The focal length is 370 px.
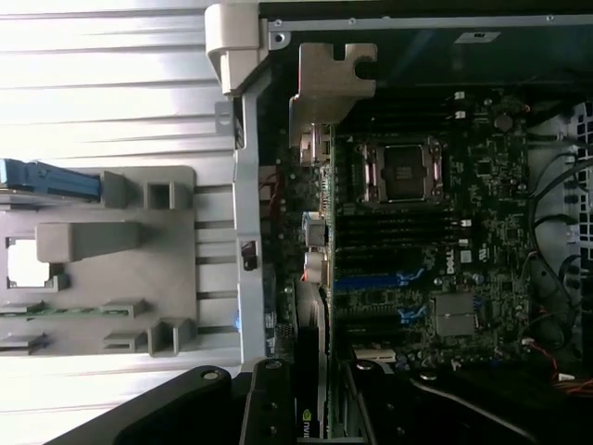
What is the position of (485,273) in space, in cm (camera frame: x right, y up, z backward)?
(21.1, -5.2, -40.3)

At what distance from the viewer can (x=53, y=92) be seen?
40.6cm

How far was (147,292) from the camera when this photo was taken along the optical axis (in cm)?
40.7

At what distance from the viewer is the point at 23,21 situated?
40.4 cm

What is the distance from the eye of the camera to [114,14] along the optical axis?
15.88 inches

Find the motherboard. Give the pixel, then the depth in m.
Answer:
(436,232), 0.396 m

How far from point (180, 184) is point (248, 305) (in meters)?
0.198

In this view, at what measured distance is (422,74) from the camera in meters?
0.362

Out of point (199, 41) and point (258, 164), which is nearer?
point (258, 164)

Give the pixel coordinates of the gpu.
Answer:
(313, 278)

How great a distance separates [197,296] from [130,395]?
138 millimetres

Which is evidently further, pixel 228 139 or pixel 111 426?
pixel 228 139

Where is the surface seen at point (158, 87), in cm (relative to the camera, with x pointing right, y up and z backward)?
(-15.4, 15.6, -40.7)

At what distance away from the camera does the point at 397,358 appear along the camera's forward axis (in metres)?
0.396

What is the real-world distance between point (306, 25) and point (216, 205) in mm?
224

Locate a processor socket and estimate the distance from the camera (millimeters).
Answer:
(403, 171), 394 millimeters

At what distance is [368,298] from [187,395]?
33.1cm

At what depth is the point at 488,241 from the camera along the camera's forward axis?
40.2 centimetres

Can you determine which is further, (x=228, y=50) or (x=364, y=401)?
(x=228, y=50)

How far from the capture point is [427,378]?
0.098m
